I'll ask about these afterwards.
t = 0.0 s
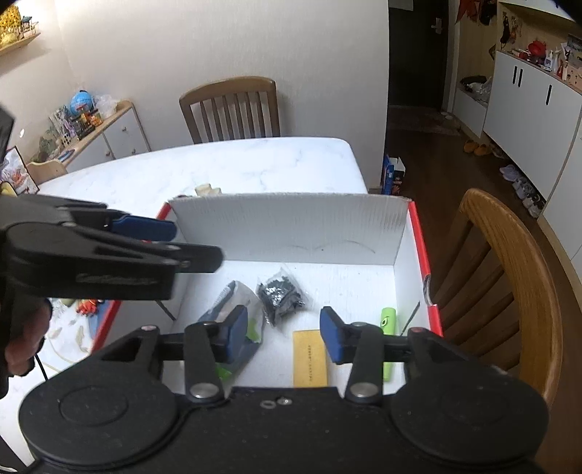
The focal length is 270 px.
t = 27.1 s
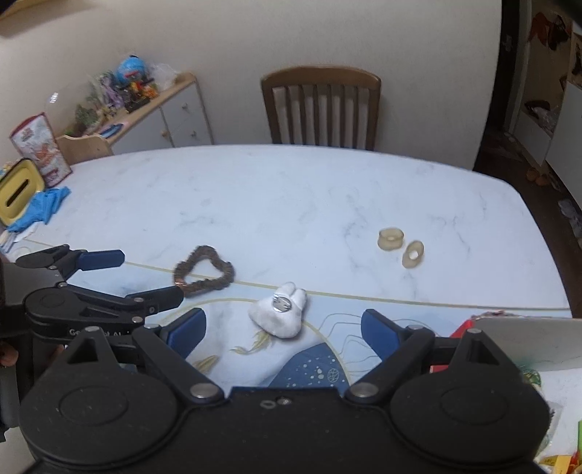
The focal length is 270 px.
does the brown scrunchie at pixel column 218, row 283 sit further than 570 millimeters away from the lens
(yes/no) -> No
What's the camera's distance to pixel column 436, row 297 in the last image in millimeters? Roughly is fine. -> 264
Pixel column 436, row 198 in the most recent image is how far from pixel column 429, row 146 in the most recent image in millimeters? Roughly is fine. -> 875
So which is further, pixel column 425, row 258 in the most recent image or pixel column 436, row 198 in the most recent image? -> pixel column 436, row 198 in the most recent image
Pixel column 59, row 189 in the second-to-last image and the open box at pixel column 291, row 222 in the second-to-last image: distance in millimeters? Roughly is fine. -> 855
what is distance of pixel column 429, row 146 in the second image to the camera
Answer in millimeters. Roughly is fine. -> 1031
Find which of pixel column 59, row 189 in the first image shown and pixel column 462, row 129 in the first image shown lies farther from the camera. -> pixel column 462, row 129 in the first image shown
